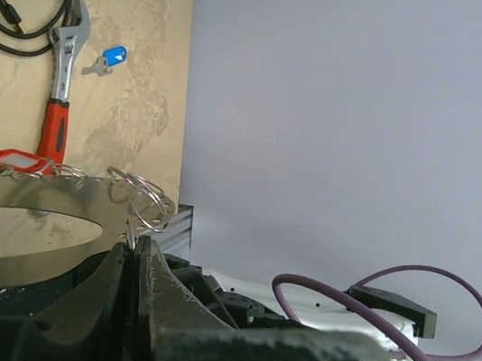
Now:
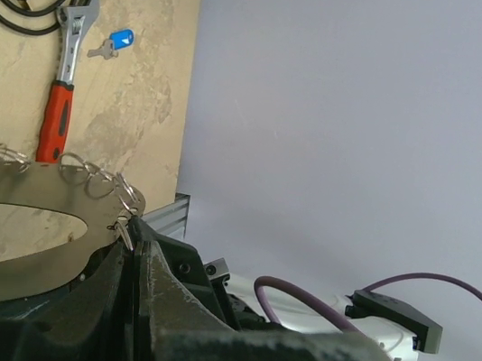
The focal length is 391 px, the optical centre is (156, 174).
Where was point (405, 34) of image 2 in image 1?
[395, 35]
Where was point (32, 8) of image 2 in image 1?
[25, 31]
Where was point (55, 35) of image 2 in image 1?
[48, 55]
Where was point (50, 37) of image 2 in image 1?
[44, 57]
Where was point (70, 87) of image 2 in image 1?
[66, 104]
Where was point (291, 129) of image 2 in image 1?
[289, 134]
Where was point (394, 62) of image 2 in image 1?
[386, 63]
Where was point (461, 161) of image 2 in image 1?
[461, 157]
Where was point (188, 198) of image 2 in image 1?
[191, 208]
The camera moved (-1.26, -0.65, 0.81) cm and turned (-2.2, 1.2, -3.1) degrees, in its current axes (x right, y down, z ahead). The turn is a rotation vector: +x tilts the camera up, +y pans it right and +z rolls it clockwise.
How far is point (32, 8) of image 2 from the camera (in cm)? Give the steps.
In image 1: (25, 31)
Lens distortion: small
With the camera's turn undone = (25, 31) rotated by (2.2, -1.2, 3.1) degrees = (22, 5)
Shift in x = 22 − 32 = -10 px
Pixels from centre = 22 − 156 = -134 px
Depth = (focal length × move right − pixels from centre × move ahead) ÷ shift = (391 × (-1.26) − (-134) × 0.81) ÷ (-10) = (-492.66 − (-108.54)) ÷ (-10) = -384.12 ÷ (-10) = 38.4 cm
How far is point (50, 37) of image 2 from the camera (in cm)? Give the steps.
In image 1: (44, 57)
Lens distortion: small
With the camera's turn undone = (44, 57) rotated by (2.2, -1.2, 3.1) degrees = (41, 33)
Shift in x = 41 − 50 = -9 px, too small to triangulate
Depth ≈ 42.0 cm
